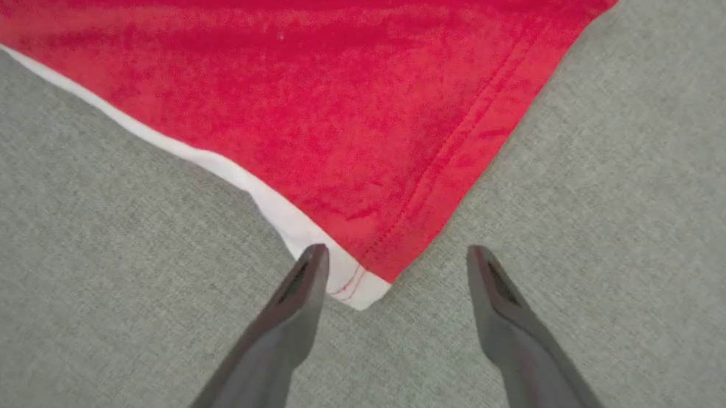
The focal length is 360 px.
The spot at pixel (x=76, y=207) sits 6 inches from the camera.
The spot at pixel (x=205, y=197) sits 5 inches from the camera.
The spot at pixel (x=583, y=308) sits 5 inches from the camera.
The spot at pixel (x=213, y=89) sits 5 inches from the camera.
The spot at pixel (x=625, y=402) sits 5 inches from the camera.
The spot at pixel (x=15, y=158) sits 6 inches from the camera.
